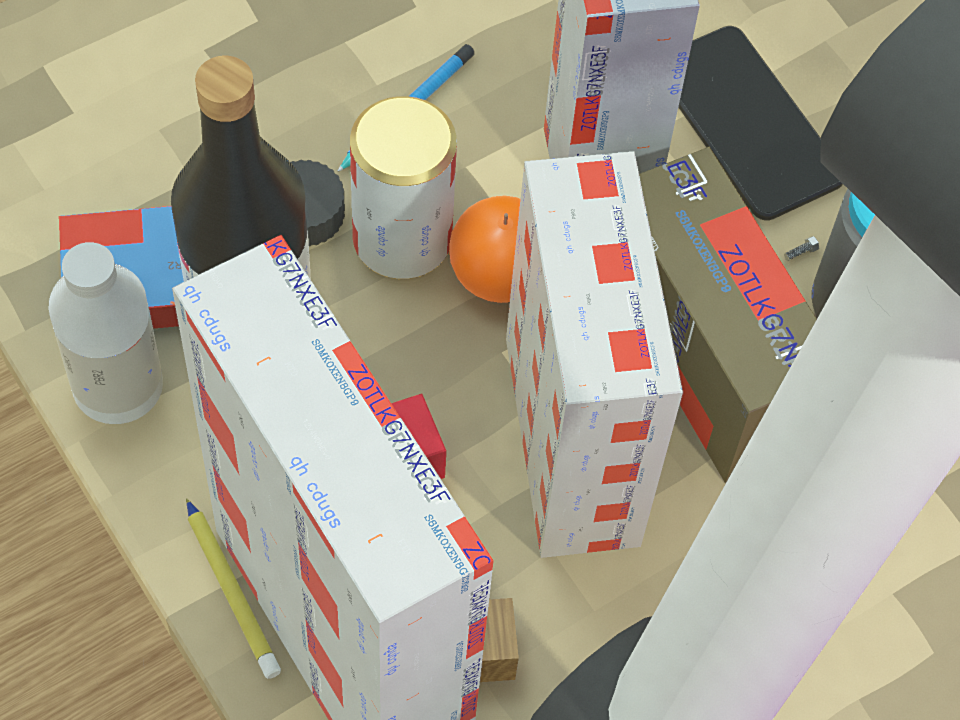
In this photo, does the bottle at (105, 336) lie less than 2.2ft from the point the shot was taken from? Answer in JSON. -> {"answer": false}
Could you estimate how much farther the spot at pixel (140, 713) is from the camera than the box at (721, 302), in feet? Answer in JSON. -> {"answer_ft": 1.9}
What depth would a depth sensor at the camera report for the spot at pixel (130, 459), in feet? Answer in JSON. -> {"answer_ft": 4.3}
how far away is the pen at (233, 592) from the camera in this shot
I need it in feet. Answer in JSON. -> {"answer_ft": 4.2}
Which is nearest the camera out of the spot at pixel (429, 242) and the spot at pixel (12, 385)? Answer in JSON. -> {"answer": "spot at pixel (429, 242)"}
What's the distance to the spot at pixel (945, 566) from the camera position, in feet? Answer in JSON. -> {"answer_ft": 4.3}
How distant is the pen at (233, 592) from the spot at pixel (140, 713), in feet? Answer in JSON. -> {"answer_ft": 2.1}
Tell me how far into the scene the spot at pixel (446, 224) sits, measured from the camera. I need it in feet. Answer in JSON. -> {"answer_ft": 4.4}
